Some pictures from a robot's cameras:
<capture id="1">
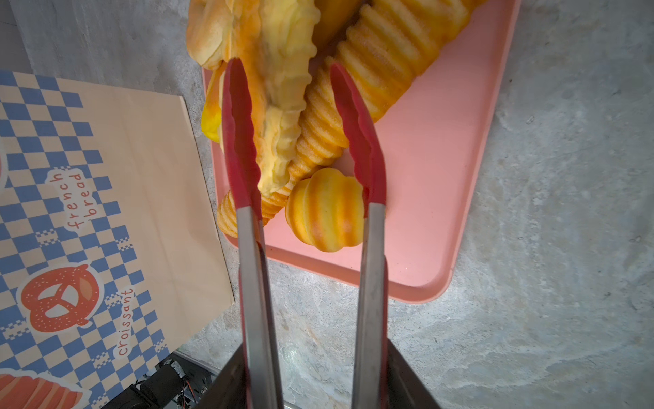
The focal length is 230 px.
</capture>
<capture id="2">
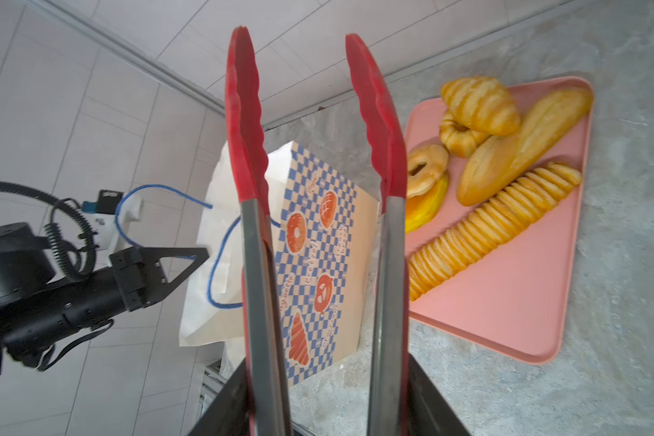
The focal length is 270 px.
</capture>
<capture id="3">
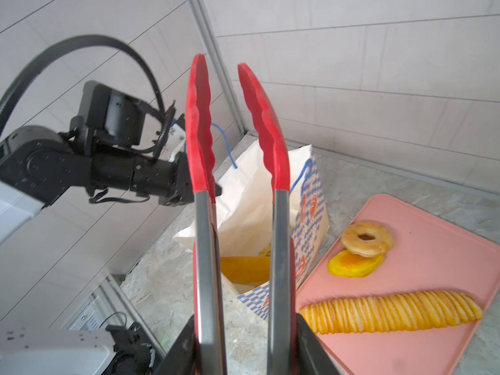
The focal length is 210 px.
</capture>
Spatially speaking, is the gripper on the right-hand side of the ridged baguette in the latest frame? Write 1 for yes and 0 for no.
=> 0
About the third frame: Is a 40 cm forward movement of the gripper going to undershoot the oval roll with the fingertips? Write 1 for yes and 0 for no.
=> 0
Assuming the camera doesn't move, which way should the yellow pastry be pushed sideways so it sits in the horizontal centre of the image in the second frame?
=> Left
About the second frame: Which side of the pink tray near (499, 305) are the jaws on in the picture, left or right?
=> Left
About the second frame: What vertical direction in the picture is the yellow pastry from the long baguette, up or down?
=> Up
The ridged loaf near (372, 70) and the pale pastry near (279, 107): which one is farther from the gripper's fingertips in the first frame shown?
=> The ridged loaf
